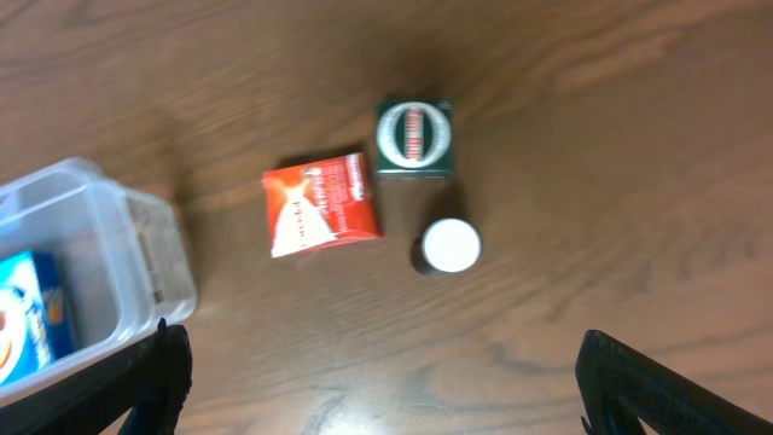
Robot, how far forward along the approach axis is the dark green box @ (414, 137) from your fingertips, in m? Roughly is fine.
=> Approximately 0.24 meters.
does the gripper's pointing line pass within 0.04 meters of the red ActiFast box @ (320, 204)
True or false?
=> False
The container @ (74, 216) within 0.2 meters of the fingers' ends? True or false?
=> False
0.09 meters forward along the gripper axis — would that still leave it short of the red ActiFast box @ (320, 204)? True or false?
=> True
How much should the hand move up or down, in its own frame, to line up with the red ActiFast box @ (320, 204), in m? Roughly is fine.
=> 0.05 meters down.
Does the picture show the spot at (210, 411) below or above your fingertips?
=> Below.
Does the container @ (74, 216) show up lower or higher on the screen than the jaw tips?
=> Higher.
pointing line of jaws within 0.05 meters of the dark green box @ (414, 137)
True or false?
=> True
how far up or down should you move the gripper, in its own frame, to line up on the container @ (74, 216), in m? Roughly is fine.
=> 0.07 meters down.
